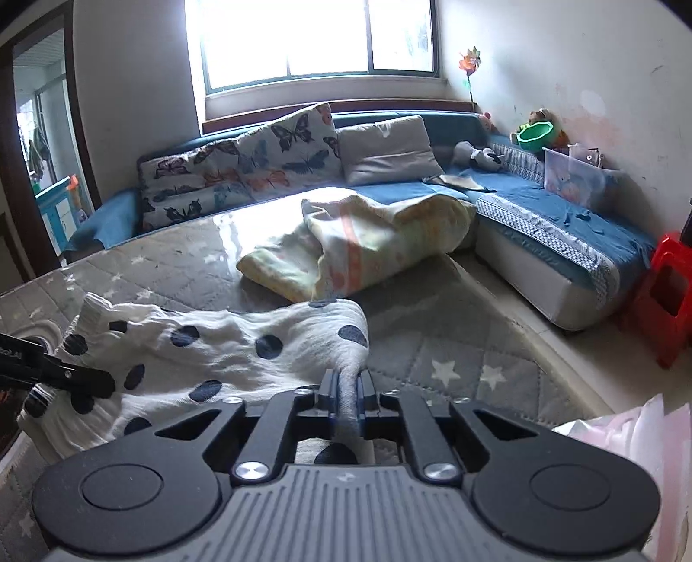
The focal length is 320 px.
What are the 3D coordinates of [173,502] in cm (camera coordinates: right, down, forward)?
(-3.1, 3.5, 4.2)

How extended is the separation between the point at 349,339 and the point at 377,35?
120.68 inches

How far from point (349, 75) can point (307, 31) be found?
22.08 inches

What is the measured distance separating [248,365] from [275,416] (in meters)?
0.094

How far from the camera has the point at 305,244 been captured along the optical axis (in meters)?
0.347

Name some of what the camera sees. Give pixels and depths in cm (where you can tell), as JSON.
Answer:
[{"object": "blue sofa", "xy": [540, 216], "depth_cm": 119.6}, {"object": "red stool", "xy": [666, 299]}]

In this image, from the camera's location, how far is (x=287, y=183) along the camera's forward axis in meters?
1.594

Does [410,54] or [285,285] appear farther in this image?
[410,54]

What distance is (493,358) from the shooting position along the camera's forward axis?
225 millimetres

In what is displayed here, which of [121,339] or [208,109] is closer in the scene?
[121,339]

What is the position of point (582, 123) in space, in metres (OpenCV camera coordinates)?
(1.396, -1.065, 1.316)

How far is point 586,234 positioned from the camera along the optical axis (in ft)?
3.451

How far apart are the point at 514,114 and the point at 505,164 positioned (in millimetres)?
474

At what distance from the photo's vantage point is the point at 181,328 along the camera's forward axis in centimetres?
17.8

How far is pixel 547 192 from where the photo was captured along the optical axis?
1462 millimetres

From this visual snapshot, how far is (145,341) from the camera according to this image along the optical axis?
173 millimetres

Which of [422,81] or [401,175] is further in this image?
[422,81]

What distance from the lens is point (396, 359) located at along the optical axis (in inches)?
9.20
